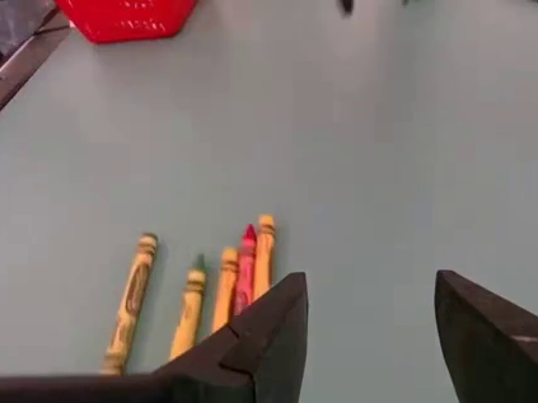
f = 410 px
**Is the yellow crayon located at (131, 304) in the direction the gripper goes when it moves left in the camera image?**
yes

**With the gripper at the image centre, which of its sides is more likely to bump the yellow crayon located at (131, 304), right or left?**
left

**Which half of the picture (right or left) would you mask so that the red bin located at (108, 19) disappears?**
left

